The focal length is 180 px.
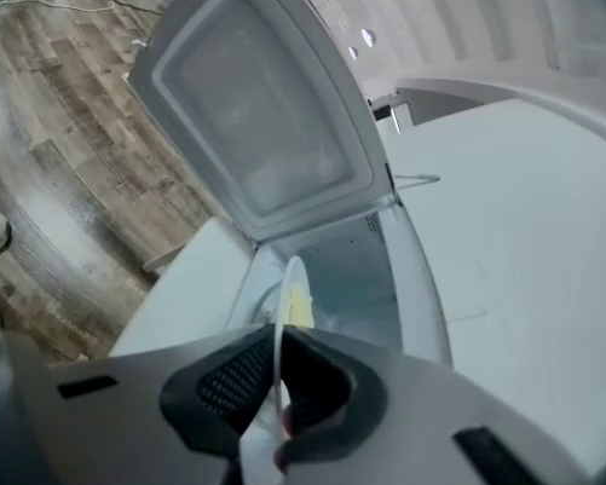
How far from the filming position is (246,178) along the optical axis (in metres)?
0.240

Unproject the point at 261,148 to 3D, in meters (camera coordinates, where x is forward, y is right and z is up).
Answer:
(0.207, -0.050, 0.118)

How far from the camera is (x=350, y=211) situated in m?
0.240

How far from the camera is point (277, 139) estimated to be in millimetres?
196

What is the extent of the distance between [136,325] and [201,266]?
0.357ft

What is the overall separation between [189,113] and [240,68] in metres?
0.092

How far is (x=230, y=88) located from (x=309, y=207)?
0.179m

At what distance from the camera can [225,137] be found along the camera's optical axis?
200mm

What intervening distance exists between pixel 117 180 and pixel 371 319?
0.823 meters

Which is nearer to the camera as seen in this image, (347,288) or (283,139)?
(283,139)

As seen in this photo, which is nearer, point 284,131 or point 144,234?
point 284,131

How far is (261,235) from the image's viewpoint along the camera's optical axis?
0.297m

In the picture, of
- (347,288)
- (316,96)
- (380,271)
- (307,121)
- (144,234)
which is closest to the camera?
(316,96)

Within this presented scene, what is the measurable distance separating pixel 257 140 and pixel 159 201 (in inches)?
21.64

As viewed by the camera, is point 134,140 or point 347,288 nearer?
point 347,288

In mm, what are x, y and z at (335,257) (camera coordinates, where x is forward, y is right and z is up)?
(303, 54, -24)

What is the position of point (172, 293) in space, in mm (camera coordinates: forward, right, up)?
(181, -152, -62)

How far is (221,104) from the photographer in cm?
17.1

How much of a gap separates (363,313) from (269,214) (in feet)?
1.009

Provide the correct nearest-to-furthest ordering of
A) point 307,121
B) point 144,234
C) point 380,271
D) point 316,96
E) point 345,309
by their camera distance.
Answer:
point 316,96
point 307,121
point 380,271
point 345,309
point 144,234

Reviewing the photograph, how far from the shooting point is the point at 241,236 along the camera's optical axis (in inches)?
11.81

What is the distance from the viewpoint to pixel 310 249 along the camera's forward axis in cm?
29.9

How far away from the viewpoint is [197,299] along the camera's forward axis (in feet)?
0.673
